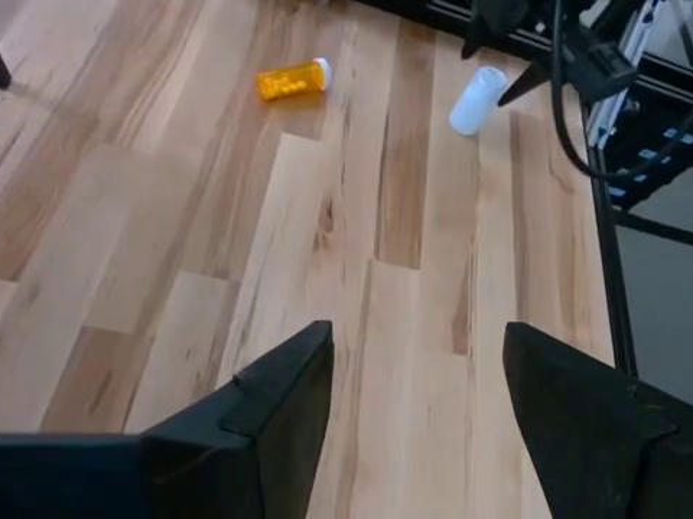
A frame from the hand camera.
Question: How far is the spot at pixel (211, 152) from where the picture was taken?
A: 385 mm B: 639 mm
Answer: A: 385 mm

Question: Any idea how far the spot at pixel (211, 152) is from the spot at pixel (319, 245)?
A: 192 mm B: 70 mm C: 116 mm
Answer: C: 116 mm

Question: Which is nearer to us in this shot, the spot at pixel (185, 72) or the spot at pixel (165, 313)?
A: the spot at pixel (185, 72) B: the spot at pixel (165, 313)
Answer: B: the spot at pixel (165, 313)

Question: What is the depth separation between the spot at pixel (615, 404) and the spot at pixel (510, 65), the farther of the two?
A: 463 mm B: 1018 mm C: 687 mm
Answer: A: 463 mm

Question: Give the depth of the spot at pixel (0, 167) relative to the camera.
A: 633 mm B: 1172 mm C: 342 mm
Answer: C: 342 mm

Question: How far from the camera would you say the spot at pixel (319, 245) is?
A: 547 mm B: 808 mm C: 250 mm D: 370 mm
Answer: D: 370 mm

